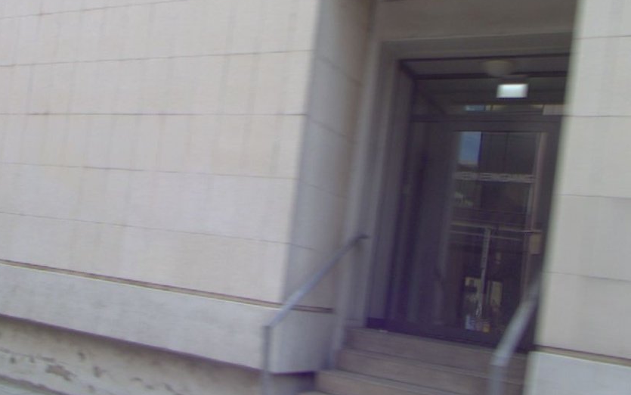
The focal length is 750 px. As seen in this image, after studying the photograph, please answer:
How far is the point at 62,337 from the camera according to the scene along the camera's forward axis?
711 centimetres

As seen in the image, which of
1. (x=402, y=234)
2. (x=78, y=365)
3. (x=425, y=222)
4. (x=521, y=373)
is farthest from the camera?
(x=425, y=222)

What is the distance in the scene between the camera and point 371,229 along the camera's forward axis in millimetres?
7269

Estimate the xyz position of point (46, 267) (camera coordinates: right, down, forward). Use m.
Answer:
(-2.67, 0.66, 7.17)

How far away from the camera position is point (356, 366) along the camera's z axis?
642cm

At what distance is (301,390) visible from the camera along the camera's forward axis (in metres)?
6.55

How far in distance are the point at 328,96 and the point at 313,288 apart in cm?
160

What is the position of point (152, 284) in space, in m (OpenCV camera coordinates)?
(-1.46, 0.75, 6.56)

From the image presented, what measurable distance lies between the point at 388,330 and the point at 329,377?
166 centimetres

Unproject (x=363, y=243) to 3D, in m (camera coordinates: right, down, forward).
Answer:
(0.46, 0.43, 7.23)

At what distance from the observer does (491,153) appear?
38.4ft

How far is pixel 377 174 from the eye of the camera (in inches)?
291

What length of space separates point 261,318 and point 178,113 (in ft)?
6.48

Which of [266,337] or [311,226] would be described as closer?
[266,337]

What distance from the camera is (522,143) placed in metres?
10.9

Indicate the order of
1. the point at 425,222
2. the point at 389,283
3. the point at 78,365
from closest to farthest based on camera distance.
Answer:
1. the point at 78,365
2. the point at 389,283
3. the point at 425,222

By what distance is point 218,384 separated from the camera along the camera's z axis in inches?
246

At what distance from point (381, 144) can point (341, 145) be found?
71 cm

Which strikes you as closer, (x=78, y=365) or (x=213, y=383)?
(x=213, y=383)

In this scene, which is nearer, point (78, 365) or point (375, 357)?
point (375, 357)

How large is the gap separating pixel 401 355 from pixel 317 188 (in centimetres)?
160

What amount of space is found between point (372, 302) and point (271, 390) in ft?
5.95

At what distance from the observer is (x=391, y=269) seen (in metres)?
7.86
